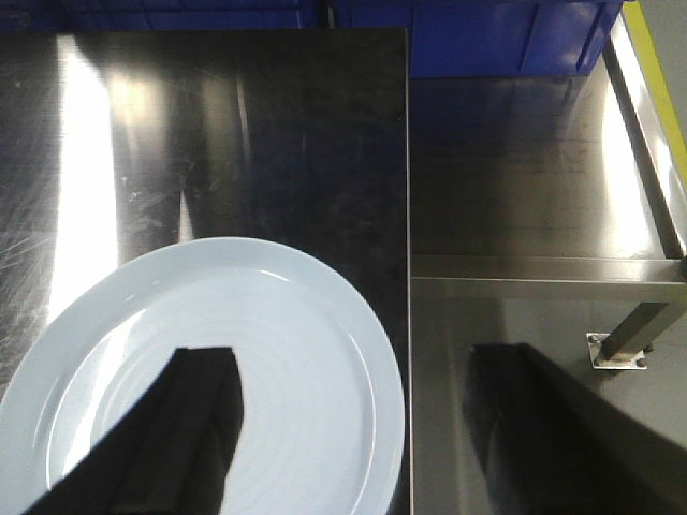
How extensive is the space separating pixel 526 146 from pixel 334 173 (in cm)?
64.4

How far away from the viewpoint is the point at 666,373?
3.394ft

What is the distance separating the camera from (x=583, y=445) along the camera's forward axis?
79 millimetres

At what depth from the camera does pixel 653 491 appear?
6.7 centimetres

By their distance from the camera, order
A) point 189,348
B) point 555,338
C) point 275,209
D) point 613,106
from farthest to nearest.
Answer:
point 555,338 → point 613,106 → point 275,209 → point 189,348

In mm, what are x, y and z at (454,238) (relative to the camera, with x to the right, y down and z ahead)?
(163, -6, 789)

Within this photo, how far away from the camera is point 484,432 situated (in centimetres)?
10.0

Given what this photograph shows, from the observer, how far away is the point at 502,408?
0.092 meters

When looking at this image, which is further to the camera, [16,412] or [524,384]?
[16,412]

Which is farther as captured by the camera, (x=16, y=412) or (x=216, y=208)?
(x=216, y=208)

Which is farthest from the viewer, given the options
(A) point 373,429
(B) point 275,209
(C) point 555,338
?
(C) point 555,338

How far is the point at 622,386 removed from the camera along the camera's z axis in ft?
3.373

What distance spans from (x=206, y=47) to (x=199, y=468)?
383 mm

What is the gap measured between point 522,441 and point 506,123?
2.965ft

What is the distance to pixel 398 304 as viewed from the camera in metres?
0.281

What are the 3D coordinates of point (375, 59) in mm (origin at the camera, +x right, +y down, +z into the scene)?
(23, -134, 392)

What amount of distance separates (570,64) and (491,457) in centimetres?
99.5

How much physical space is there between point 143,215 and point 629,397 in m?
1.001

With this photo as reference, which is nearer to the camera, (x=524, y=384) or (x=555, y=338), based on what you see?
(x=524, y=384)

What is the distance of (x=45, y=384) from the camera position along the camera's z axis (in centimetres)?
25.1

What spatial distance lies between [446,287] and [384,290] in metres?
0.468

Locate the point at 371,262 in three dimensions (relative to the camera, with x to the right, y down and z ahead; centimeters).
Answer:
(1.5, 1.1, 29.6)

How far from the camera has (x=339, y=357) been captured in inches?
10.36
